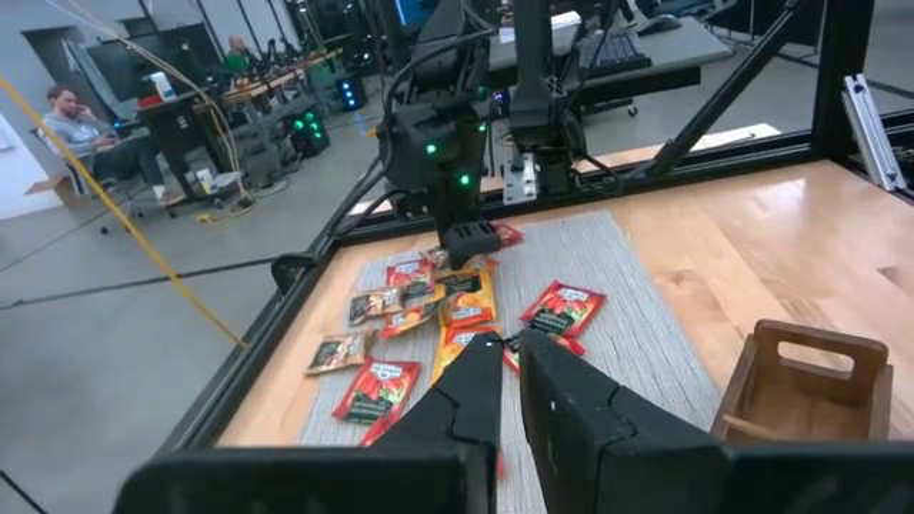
Query: From the wrist camera view, how far is the brown wooden tray at (794, 400) from the fingertips? Report lengths in m. Digits only.
Result: 0.316
